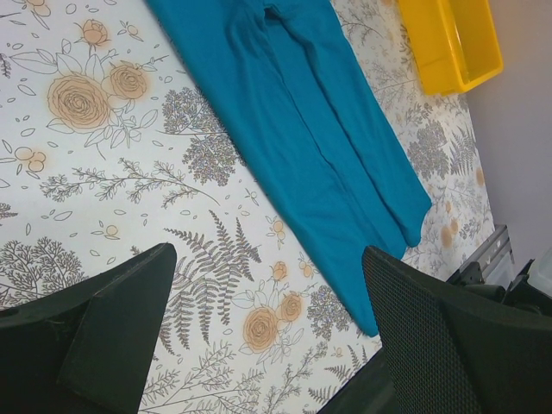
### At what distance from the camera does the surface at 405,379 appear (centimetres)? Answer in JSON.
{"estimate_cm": 10.0}

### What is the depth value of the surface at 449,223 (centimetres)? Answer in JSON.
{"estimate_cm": 58.4}

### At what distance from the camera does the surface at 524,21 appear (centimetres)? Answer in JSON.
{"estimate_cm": 63.0}

